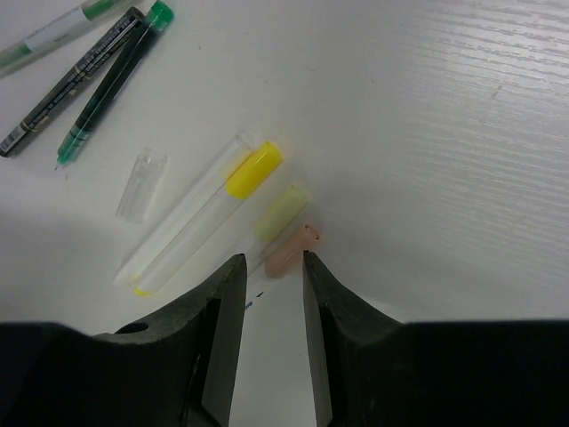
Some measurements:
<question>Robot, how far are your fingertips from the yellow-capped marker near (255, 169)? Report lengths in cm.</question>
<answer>4.7</answer>
